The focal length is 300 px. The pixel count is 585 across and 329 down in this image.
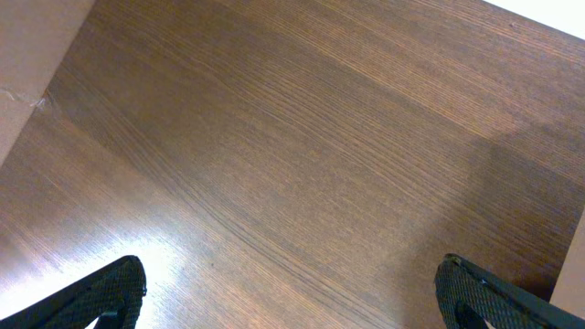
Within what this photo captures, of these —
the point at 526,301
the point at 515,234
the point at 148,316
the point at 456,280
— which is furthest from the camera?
the point at 148,316

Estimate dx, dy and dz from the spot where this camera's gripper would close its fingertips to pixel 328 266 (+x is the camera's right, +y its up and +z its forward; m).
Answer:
(0.045, -0.092, 0.275)

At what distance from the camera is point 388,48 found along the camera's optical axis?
1.251 ft

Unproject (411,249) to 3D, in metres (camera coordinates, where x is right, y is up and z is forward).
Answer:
(0.141, -0.101, 0.352)

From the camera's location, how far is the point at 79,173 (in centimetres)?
46.3

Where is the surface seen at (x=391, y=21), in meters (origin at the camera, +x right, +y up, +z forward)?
(0.128, 0.187, 0.384)

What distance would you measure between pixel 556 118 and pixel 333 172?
0.853 feet

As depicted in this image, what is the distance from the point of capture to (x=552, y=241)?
32.3cm

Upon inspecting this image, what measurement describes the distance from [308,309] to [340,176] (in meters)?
0.171

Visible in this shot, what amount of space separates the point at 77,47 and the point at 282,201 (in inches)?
17.13

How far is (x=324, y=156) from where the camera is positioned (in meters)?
0.385

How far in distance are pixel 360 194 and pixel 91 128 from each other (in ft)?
1.394

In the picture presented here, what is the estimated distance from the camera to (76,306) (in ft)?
0.217

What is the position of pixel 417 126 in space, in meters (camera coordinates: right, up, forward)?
(0.153, 0.048, 0.365)

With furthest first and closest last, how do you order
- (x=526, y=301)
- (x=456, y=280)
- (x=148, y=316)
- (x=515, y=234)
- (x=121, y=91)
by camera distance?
(x=121, y=91)
(x=148, y=316)
(x=515, y=234)
(x=456, y=280)
(x=526, y=301)

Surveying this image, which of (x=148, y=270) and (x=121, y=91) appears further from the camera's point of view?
(x=121, y=91)

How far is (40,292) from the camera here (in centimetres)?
45.6

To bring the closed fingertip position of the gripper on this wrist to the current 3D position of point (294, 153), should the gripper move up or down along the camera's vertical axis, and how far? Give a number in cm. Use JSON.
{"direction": "up", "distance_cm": 4.9}

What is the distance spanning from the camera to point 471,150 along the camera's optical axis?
1.146ft

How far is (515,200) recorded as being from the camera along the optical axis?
1.098ft

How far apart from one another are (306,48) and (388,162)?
0.188 meters

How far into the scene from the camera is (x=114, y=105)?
461 mm

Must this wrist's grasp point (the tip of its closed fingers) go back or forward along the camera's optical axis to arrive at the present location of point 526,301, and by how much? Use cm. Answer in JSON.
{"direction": "back", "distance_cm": 3.1}

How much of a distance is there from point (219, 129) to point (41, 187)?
0.321 meters

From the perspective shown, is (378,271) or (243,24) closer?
(378,271)

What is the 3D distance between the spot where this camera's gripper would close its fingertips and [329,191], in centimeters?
28.8

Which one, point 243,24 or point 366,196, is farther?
point 243,24
